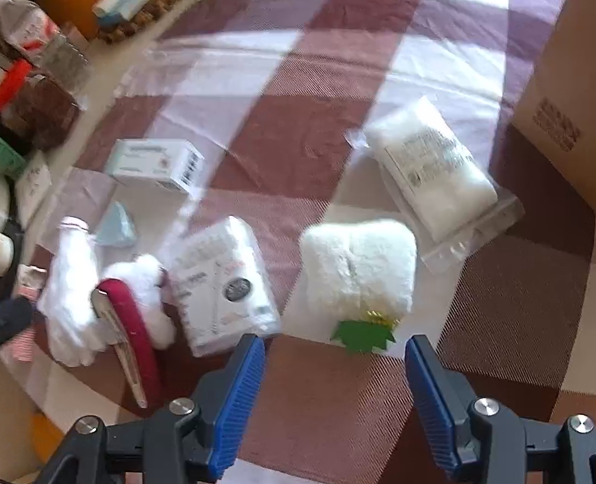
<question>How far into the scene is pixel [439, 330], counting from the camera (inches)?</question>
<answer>8.1 in</answer>
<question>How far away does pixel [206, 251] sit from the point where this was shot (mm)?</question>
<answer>216 mm</answer>
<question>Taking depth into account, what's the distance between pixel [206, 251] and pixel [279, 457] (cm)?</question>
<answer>15.2 cm</answer>
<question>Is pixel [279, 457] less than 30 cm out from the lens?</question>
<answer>yep</answer>
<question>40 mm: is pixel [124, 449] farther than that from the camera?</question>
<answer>yep</answer>
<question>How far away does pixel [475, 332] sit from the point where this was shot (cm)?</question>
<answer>19.9 cm</answer>
